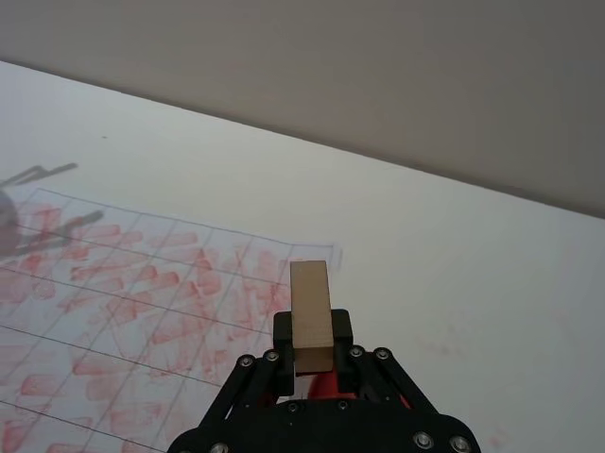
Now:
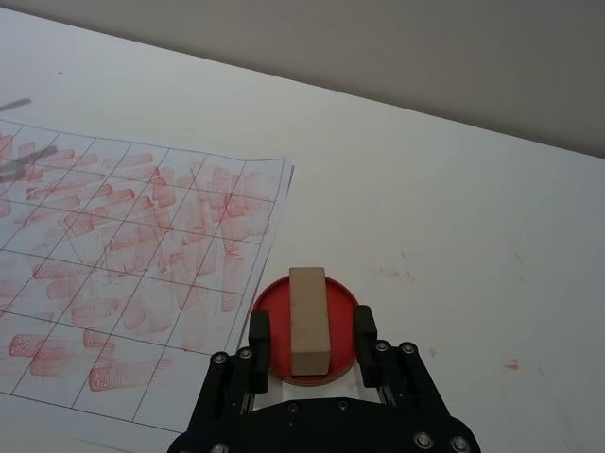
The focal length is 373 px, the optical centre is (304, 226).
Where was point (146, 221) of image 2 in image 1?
[190, 310]
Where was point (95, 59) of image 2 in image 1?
[144, 129]
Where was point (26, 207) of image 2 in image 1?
[70, 288]
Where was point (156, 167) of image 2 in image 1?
[201, 248]
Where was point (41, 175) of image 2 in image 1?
[86, 252]
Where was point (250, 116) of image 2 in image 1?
[295, 195]
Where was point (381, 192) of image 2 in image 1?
[434, 285]
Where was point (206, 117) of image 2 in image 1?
[252, 194]
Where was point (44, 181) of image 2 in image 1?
[89, 260]
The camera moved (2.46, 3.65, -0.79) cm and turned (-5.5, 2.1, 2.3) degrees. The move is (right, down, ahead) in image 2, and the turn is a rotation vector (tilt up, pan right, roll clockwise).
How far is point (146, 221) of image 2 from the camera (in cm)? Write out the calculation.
In image 1: (190, 310)
Lens distortion: small
Without the rotation = (190, 310) rotated by (5.5, -2.1, -2.3) degrees = (180, 279)
Parallax in y = 279 - 221 = 58 px
Pixels from centre = 279 - 226 = 53 px
Depth = (focal length · move down - pixels from centre · move ahead) / parallax = (373 · 3.65 - 53 · (-0.79)) / 58 = (1361.45 - (-41.87)) / 58 = 1403.32 / 58 = 24.2 cm
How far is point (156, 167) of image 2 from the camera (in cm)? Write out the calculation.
In image 1: (201, 248)
Lens distortion: small
Without the rotation = (201, 248) rotated by (5.5, -2.1, -2.3) degrees = (187, 217)
Parallax in y = 217 - 167 = 50 px
Pixels from centre = 217 - 226 = -9 px
Depth = (focal length · move down - pixels from centre · move ahead) / parallax = (373 · 3.65 - (-9) · (-0.79)) / 50 = (1361.45 - 7.11) / 50 = 1354.34 / 50 = 27.1 cm
